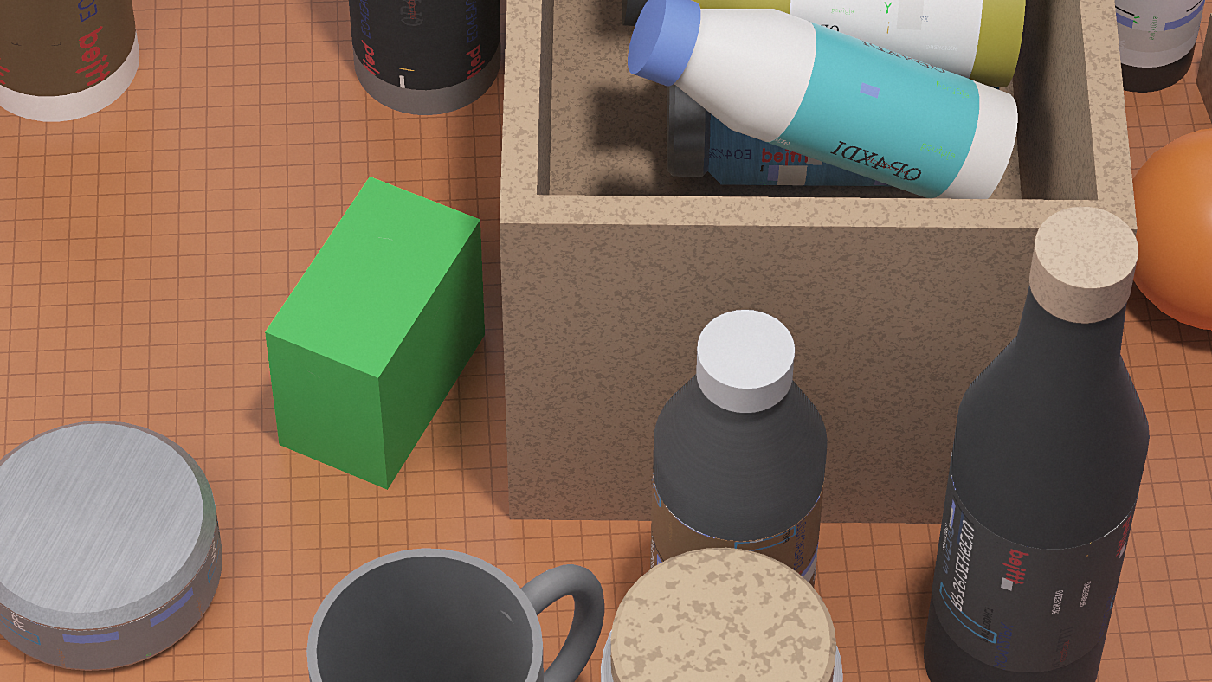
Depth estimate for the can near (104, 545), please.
approx. 1.21 m
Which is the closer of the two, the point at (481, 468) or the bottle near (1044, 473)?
the bottle near (1044, 473)
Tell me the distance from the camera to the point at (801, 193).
approx. 1.34 m
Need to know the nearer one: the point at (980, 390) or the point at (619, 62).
the point at (980, 390)
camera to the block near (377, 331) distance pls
approx. 1.22 m
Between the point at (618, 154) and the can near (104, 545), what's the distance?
approx. 0.27 m
